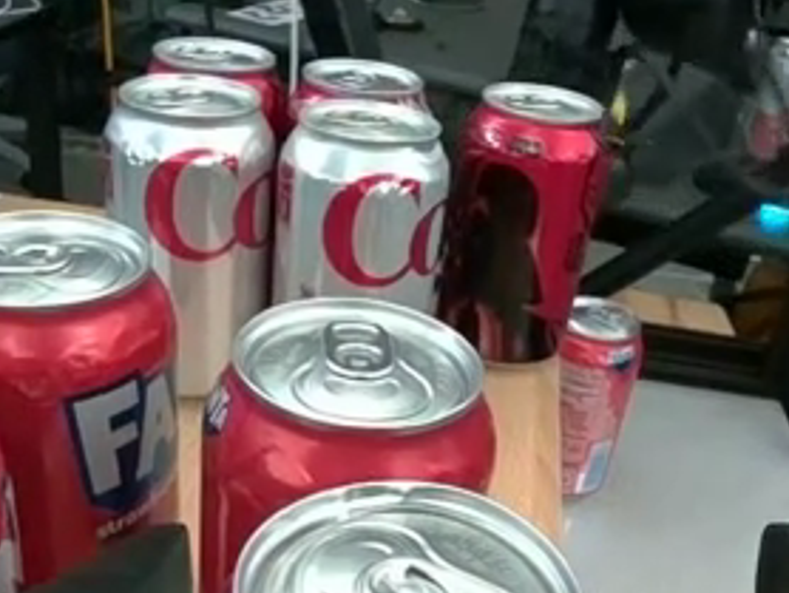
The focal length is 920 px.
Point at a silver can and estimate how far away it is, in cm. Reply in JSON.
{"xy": [188, 137], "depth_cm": 32.9}
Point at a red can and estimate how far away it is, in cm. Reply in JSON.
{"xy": [347, 404], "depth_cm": 18.5}
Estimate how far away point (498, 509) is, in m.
0.156
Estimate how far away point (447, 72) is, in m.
1.094
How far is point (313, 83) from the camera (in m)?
0.384
